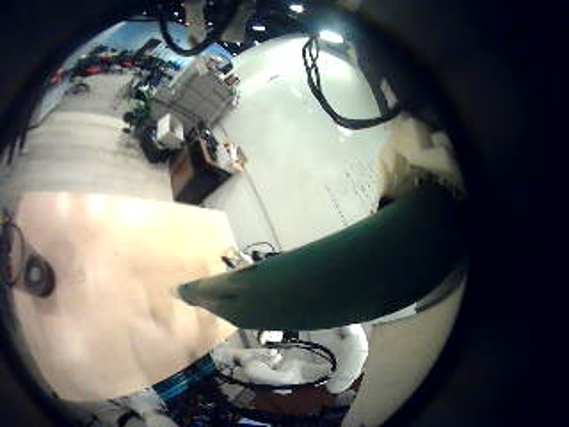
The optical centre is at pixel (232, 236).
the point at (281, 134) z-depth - 115cm
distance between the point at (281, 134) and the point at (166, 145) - 140cm
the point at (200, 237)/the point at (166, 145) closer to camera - The point at (200, 237)
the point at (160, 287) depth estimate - 46cm
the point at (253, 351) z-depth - 45cm
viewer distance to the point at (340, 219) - 90cm
